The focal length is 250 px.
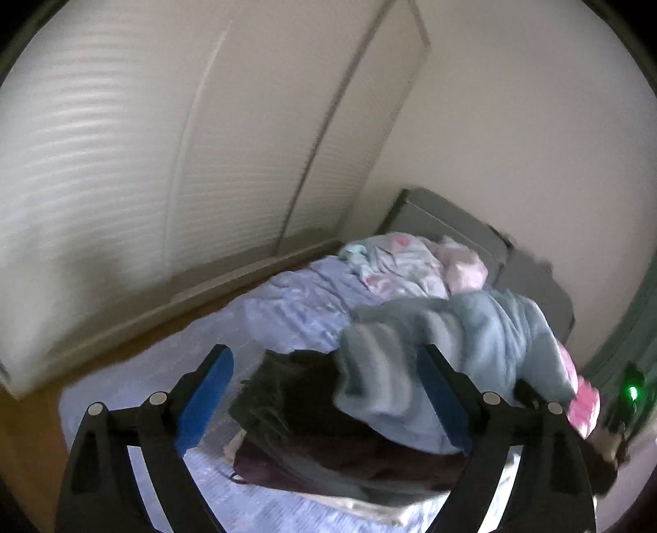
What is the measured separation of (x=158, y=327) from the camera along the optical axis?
0.968 m

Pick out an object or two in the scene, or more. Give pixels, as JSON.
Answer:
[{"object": "wooden floor strip", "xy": [37, 405]}]

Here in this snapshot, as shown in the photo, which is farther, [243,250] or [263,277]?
[263,277]

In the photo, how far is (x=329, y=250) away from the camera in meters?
2.291

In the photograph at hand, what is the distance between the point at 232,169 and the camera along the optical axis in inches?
36.85

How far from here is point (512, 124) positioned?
1381 mm

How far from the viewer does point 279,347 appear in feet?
1.806

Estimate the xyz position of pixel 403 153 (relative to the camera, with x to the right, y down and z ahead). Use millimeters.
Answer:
(677, -1085, 1932)

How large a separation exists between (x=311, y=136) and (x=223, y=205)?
2.037ft

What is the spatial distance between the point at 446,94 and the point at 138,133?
2258mm

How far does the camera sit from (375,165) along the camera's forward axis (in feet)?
6.824

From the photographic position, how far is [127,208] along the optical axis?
61.3cm

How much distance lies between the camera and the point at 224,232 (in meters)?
1.138

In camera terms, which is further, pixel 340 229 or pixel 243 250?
pixel 340 229

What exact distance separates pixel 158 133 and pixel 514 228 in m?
2.356

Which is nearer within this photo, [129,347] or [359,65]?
[129,347]

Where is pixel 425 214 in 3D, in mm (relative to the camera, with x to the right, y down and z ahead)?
(755, -487, 1761)

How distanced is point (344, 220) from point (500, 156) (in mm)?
1589
